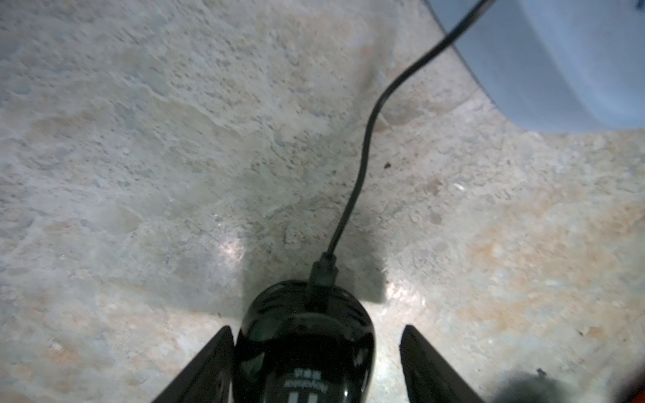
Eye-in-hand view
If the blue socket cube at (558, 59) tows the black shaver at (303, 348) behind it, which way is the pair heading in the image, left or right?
right
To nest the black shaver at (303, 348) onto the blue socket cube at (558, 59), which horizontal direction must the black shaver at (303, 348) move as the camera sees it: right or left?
right
